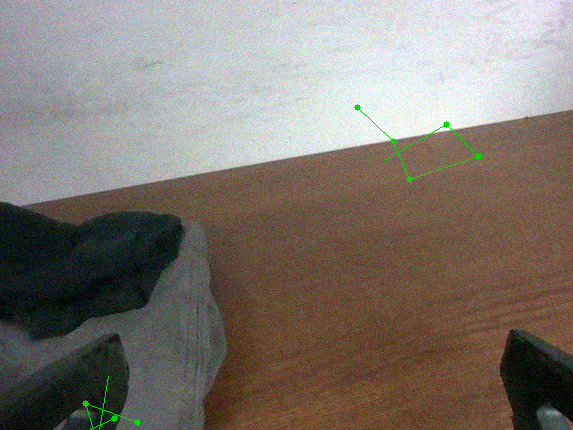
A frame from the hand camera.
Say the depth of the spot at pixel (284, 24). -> 54.4 centimetres
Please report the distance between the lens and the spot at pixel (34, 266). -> 28.8 centimetres
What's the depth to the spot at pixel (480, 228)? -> 42.1 centimetres
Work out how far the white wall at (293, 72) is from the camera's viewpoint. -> 57.9 centimetres
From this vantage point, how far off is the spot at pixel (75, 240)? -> 33.1 centimetres
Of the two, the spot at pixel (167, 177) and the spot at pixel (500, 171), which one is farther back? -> the spot at pixel (167, 177)
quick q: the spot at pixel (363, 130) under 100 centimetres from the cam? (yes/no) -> yes
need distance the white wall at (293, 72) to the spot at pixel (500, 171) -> 33.6 centimetres
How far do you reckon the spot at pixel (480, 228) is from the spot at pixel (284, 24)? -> 37.9 centimetres
